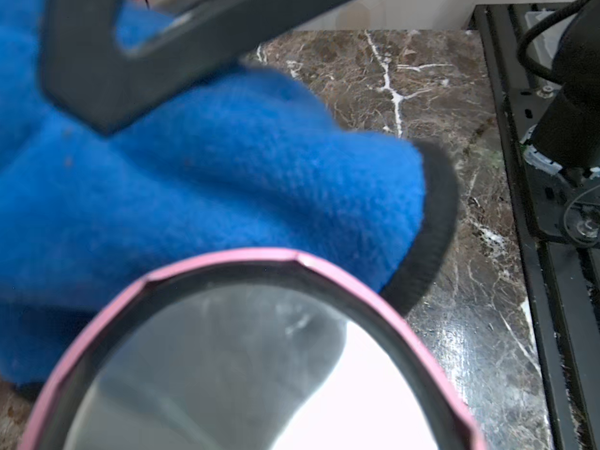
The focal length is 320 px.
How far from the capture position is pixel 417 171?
76mm

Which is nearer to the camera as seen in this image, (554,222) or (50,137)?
(50,137)

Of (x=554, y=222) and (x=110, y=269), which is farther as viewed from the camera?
(x=554, y=222)

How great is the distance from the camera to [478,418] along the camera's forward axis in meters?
0.248

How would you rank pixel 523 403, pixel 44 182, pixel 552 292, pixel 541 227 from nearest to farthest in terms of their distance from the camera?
pixel 44 182 → pixel 523 403 → pixel 552 292 → pixel 541 227

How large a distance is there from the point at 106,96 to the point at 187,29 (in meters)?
0.020

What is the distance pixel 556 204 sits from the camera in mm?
341

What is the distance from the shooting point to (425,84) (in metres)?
0.470

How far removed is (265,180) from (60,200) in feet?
0.128

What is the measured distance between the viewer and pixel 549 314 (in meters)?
0.292

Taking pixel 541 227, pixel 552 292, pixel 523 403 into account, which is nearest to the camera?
pixel 523 403

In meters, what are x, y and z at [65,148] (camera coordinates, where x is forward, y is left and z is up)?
(0.054, 0.044, 0.014)

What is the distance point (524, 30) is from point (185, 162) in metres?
0.610

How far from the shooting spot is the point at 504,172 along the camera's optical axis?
0.380 m

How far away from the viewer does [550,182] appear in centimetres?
35.5

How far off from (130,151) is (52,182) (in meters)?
0.015

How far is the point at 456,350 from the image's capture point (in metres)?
0.274

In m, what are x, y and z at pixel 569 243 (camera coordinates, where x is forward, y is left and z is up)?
(0.323, -0.225, -0.016)

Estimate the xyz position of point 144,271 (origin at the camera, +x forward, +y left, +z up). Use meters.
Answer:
(0.063, 0.033, -0.009)

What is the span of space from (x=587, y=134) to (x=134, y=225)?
393 mm

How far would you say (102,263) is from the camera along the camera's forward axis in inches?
2.28

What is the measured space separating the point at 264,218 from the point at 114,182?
0.030 m

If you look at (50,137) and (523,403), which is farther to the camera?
(523,403)
